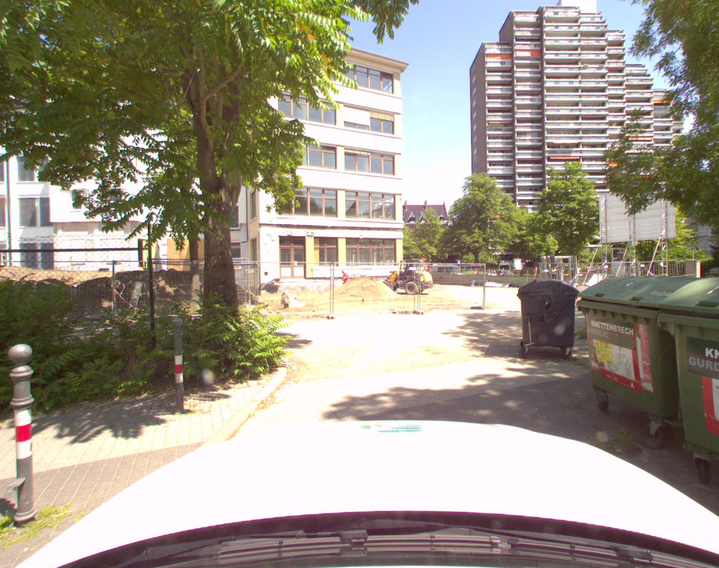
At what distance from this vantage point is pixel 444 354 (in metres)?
7.61

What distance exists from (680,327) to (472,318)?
428 inches

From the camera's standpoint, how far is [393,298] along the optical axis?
2408cm

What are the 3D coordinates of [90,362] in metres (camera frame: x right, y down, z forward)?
(-3.57, 1.02, 5.56)

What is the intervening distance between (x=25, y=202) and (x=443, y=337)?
45.4m

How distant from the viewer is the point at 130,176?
6.94 metres

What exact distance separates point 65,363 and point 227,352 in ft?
5.98

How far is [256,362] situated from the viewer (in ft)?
19.5

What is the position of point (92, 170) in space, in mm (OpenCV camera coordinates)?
(-4181, -1783, 6487)

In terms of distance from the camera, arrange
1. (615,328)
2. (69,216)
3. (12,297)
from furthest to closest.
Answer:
(69,216), (12,297), (615,328)

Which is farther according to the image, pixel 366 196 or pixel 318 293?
pixel 366 196

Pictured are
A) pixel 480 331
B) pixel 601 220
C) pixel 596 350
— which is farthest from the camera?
pixel 601 220

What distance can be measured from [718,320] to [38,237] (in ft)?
160

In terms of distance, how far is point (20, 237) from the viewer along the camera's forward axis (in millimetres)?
39016

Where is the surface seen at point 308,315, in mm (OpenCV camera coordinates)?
(-1871, 1152, 15126)

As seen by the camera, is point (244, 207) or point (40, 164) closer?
point (40, 164)

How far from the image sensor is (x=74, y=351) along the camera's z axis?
17.3ft

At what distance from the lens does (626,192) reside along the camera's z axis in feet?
32.1

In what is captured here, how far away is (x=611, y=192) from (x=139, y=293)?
15.5m

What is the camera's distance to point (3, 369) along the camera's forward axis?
185 inches

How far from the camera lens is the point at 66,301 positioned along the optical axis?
5.06 metres

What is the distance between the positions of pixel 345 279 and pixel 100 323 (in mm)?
23203

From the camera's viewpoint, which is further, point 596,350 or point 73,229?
point 73,229
